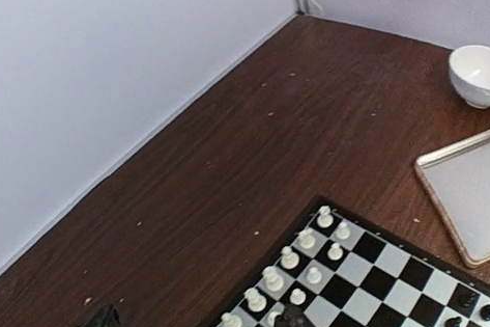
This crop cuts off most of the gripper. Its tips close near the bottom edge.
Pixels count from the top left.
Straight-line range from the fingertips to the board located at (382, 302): thirty-one centimetres.
